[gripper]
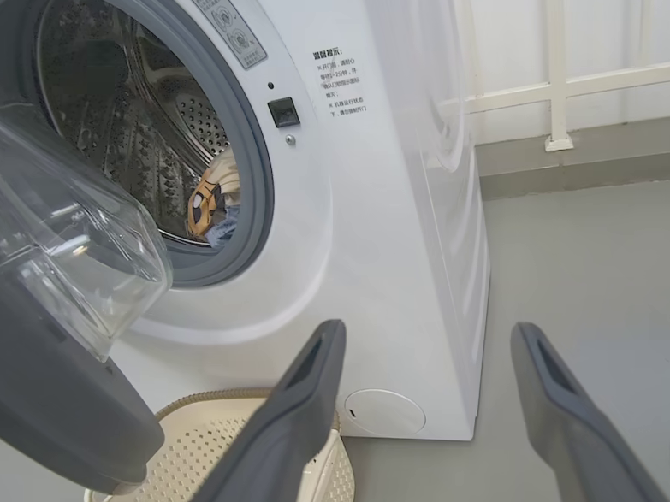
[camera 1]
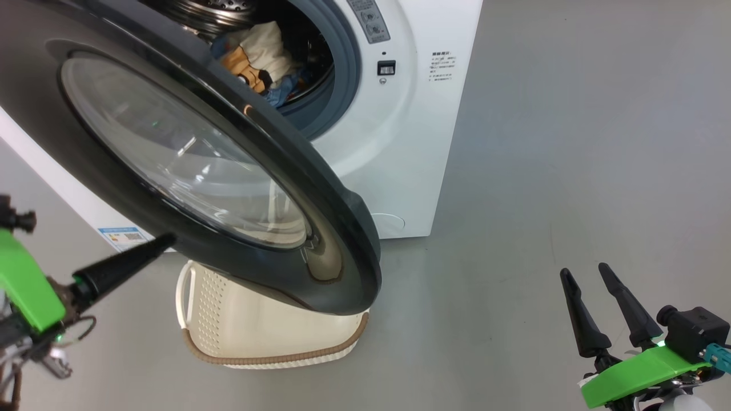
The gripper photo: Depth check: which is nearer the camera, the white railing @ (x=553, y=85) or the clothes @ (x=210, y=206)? the clothes
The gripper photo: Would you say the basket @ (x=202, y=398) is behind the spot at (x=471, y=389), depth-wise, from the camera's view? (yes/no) yes
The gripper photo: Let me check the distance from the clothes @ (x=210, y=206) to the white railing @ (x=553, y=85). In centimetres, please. about 79.0 cm
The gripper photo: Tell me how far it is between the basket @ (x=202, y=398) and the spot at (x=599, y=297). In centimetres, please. about 60.7 cm
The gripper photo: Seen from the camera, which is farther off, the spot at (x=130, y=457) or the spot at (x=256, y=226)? the spot at (x=256, y=226)
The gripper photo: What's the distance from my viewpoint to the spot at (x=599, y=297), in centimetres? about 60.7 cm
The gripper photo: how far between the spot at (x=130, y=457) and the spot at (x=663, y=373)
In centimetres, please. about 57.3 cm
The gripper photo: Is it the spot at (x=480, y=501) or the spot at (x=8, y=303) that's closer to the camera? the spot at (x=8, y=303)
